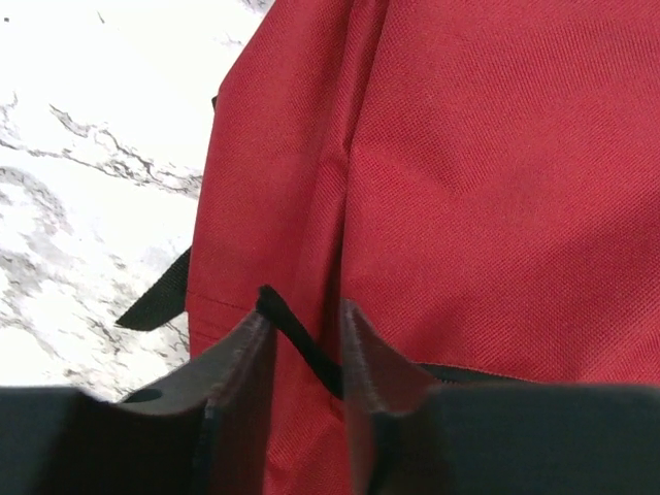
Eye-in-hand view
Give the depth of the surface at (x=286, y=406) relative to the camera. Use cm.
It's about 17.2 cm away.
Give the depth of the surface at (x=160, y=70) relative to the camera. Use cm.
It's about 21.7 cm away.
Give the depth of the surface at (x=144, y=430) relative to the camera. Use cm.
It's about 4.5 cm away.
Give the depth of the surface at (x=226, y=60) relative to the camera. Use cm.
It's about 22.0 cm away.
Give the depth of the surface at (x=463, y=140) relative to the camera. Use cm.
It's about 16.2 cm away.
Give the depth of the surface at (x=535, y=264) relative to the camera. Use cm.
It's about 16.2 cm away.
